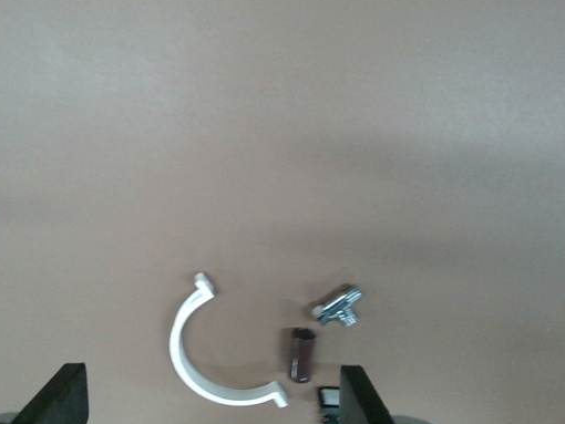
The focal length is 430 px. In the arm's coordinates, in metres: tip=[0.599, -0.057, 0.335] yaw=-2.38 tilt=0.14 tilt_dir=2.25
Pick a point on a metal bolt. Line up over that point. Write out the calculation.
Metal bolt: at (339, 307)
Where the gripper would land: (234, 216)
Offset right in the image ~ 0.121 m
Offset up in the image ~ -0.110 m
Image right, in the arm's axes = (cos(yaw), sin(yaw)) = (cos(-2.38), sin(-2.38)) = (-0.724, -0.690)
Image up, in the arm's axes = (-sin(yaw), cos(yaw)) = (0.690, -0.724)
Move = offset right * image right + offset up * image up = 0.121 * (-0.724, -0.690) + (-0.110) * (0.690, -0.724) = (-0.164, -0.004) m
Target = tip + move = (0.599, -0.057) + (-0.164, -0.004) = (0.435, -0.061) m
Distance to move = sqrt((-0.164)**2 + (-0.004)**2) = 0.164 m
Lined up to begin with (within 0.02 m)? 0.164 >= 0.02, so no
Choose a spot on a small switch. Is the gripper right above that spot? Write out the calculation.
Small switch: at (328, 406)
Where the gripper would land: (234, 216)
Offset right in the image ~ 0.111 m
Offset up in the image ~ -0.240 m
Image right, in the arm's axes = (cos(yaw), sin(yaw)) = (cos(-2.38), sin(-2.38)) = (-0.724, -0.690)
Image up, in the arm's axes = (-sin(yaw), cos(yaw)) = (0.690, -0.724)
Move = offset right * image right + offset up * image up = 0.111 * (-0.724, -0.690) + (-0.240) * (0.690, -0.724) = (-0.246, 0.097) m
Target = tip + move = (0.599, -0.057) + (-0.246, 0.097) = (0.353, 0.040) m
Distance to move = sqrt((-0.246)**2 + 0.097**2) = 0.264 m
Lined up (within 0.02 m)? 0.264 >= 0.02, so no
